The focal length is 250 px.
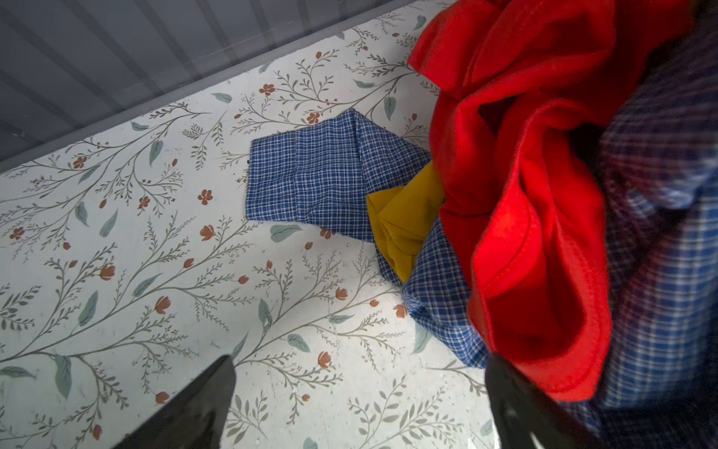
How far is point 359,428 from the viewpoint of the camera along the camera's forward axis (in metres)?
0.201

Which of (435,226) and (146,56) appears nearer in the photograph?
(435,226)

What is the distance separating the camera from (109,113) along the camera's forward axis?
1.144 ft

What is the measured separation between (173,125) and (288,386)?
1.018ft

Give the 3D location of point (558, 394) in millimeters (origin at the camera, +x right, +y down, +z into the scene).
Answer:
(84, 68, 106)

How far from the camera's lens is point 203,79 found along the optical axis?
35.1cm

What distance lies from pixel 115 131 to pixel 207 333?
0.889 ft

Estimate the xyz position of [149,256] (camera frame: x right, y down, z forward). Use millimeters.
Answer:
(-217, 31, 259)

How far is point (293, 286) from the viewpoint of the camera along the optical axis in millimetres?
240

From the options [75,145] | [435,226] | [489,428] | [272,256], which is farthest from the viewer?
[75,145]

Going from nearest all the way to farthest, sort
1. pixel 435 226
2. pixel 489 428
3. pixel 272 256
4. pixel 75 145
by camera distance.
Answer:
pixel 435 226, pixel 489 428, pixel 272 256, pixel 75 145

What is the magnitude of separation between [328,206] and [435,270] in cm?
13.7

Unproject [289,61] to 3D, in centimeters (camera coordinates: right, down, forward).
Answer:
(-9.0, -19.7, 32.8)

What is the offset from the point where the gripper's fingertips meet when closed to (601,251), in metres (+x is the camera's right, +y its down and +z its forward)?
(0.106, -0.040, 0.014)

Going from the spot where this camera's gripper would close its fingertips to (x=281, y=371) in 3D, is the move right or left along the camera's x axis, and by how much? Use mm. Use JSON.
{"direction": "left", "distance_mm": 66}

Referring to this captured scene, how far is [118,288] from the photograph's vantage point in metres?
0.251

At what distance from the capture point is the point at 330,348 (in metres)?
0.221

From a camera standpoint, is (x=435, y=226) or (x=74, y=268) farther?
(x=74, y=268)

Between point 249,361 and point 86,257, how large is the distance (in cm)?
21.0

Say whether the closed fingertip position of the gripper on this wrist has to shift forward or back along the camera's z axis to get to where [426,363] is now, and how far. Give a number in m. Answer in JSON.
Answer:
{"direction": "forward", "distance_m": 0.118}

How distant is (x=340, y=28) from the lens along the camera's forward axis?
0.362 meters

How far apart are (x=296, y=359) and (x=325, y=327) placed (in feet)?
0.112

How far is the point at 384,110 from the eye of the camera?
0.294 metres

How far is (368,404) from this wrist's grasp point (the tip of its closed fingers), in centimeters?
14.2

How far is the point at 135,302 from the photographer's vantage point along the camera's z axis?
0.245 m

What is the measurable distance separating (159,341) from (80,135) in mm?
296

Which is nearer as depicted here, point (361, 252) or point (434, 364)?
point (434, 364)
